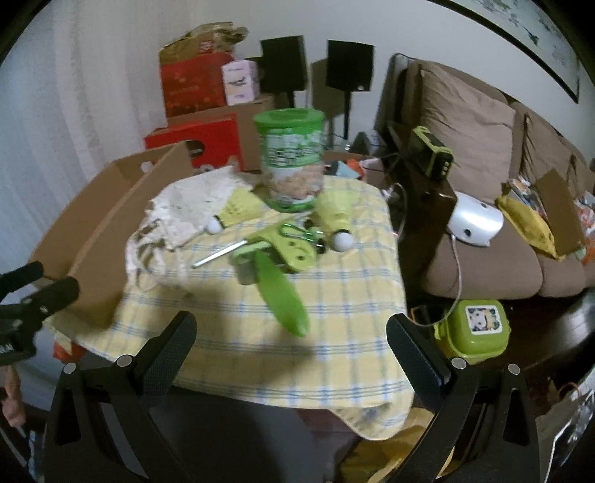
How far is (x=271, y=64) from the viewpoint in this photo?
61.4 cm

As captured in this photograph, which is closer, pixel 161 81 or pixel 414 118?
pixel 161 81

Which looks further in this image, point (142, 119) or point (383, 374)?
point (142, 119)

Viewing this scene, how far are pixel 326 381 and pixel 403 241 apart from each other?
486 mm

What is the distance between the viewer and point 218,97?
632 millimetres

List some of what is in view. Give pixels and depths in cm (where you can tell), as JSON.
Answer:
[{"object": "brown sofa", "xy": [483, 149]}, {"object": "empty cardboard box", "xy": [111, 208]}, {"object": "crumpled white cloth bag", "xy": [186, 208], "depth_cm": 32.6}, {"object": "tall green canister", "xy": [292, 156], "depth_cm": 29.2}, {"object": "long handle", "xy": [282, 301], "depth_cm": 24.1}, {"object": "green lunch box", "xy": [472, 331], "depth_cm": 47.5}]

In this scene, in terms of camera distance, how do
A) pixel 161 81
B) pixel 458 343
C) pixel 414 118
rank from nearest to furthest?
pixel 458 343
pixel 161 81
pixel 414 118

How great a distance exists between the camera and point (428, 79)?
1.925 ft

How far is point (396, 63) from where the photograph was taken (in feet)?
2.35

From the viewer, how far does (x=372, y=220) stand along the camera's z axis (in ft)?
1.11

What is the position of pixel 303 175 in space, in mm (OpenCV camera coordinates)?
(17, -101, 316)

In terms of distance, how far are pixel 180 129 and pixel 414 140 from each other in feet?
2.30

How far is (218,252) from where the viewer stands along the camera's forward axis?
296mm

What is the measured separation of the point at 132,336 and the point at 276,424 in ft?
0.65

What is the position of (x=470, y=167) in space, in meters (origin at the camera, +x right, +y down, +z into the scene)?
(0.693, -0.308, 0.647)

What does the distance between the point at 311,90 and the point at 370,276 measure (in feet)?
3.31

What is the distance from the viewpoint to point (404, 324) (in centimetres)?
8.9

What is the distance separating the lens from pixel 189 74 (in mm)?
551
